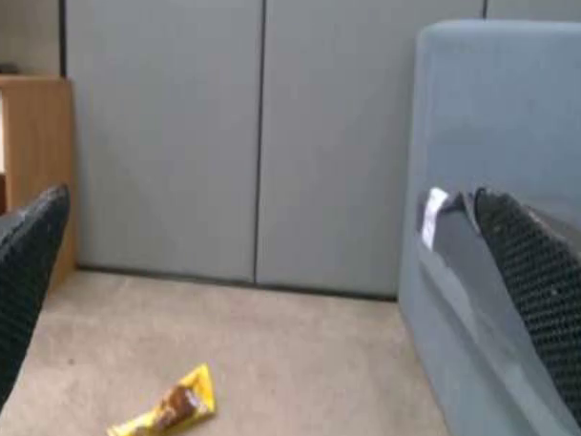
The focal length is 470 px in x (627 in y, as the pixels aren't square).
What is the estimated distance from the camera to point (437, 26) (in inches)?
44.44

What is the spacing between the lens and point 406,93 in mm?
1262

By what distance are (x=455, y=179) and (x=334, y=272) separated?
16.06 inches

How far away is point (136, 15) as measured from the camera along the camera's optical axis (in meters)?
1.228

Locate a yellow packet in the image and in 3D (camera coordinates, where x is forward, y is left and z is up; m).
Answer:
(163, 410), at (0.793, 0.219, -0.246)

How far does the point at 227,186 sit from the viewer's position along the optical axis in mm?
1328

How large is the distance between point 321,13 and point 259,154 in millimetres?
325

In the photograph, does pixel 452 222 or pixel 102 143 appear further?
pixel 102 143

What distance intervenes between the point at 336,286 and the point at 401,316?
0.224m

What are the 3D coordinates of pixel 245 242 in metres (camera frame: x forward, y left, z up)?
(1.364, 0.137, -0.054)

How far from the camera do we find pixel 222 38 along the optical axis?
123.9 centimetres

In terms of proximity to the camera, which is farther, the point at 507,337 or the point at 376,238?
the point at 376,238

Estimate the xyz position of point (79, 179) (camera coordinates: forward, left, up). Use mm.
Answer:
(1330, 630, 84)

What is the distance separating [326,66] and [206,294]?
577mm

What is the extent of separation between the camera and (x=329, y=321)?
49.20 inches

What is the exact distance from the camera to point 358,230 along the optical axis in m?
1.349

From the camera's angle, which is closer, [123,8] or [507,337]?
[507,337]

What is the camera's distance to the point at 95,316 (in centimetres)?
113.9
